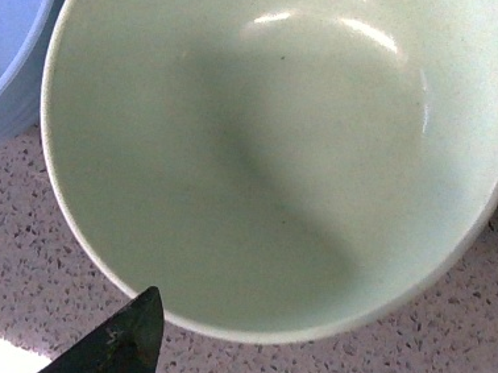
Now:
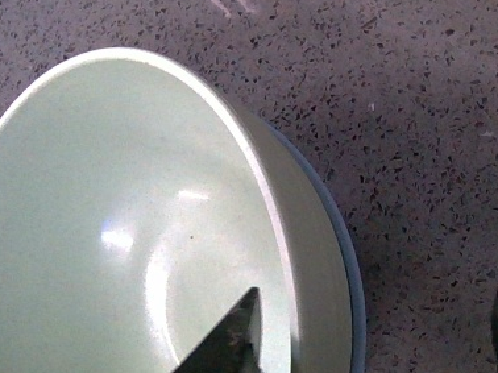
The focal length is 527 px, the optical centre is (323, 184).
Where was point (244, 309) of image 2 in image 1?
on the gripper
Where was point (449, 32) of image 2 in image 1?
out of view
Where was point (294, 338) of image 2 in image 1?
moved
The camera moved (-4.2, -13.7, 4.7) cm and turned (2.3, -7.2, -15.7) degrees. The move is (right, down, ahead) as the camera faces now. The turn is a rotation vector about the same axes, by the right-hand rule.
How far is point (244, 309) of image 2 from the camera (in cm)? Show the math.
In image 1: it moves with the camera, so can't triangulate
Estimated depth ~ 9.0 cm
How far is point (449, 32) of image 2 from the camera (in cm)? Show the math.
In image 1: out of view, so can't triangulate
Estimated depth ~ 19.2 cm
